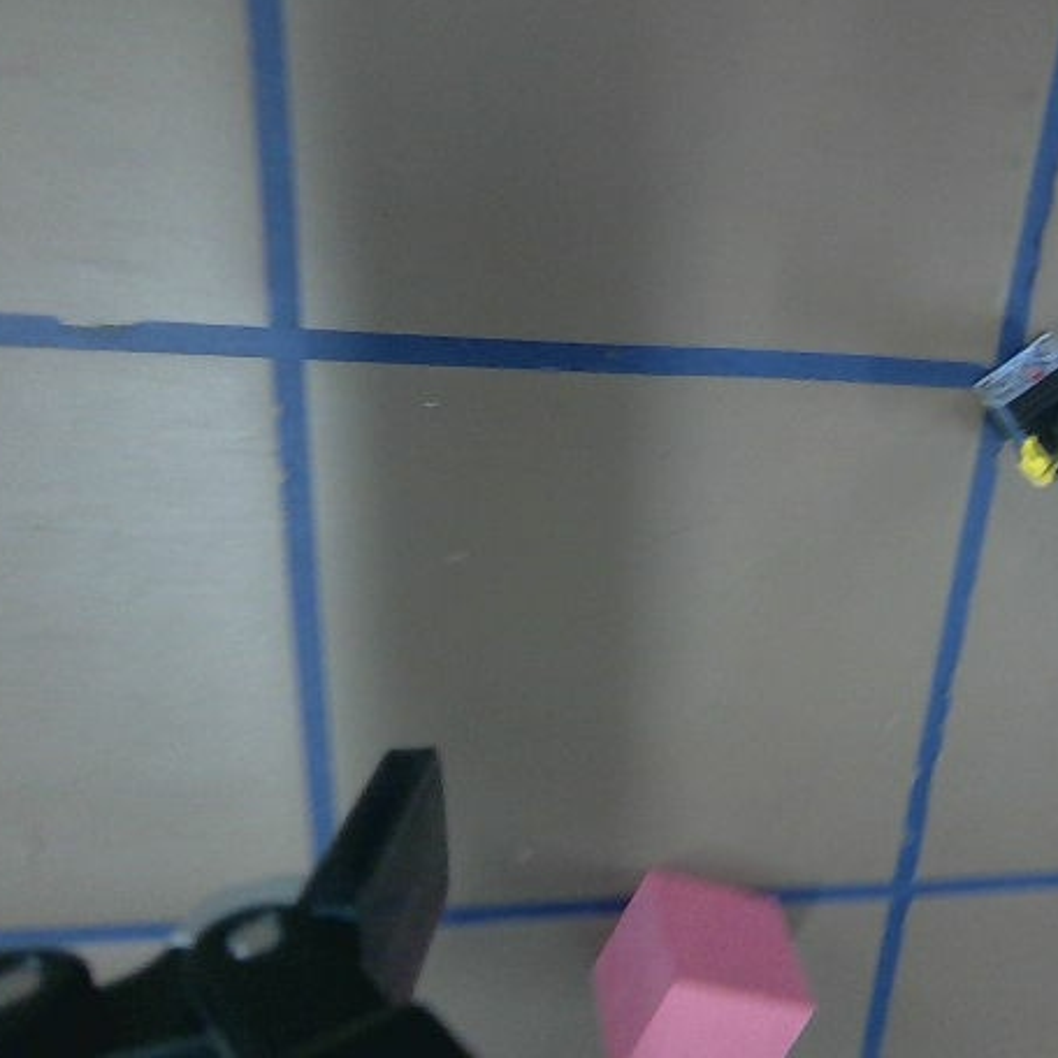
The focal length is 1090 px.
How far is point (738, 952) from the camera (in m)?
0.425
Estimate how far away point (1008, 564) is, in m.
0.414
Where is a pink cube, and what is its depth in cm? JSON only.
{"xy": [699, 977], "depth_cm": 40.2}
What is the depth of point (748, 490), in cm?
38.3
